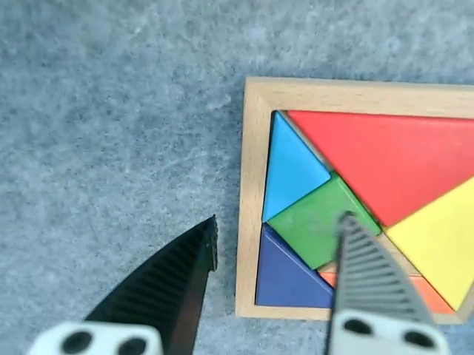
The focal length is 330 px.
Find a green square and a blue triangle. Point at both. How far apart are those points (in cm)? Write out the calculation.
Green square: pixel (305, 225), depth ≈ 14.2 cm
Blue triangle: pixel (295, 173), depth ≈ 13.1 cm
Difference in the image plane ≈ 2.3 cm
Depth difference = 14.2 - 13.1 = 1.1 cm
Distance = √(difference in the image plane² + depth difference²) = √(2.3² + 1.1²) = 2.5 cm
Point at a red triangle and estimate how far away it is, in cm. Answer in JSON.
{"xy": [398, 162], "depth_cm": 12.7}
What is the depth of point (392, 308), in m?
0.08
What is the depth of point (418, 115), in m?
0.12
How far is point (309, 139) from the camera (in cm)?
12.4
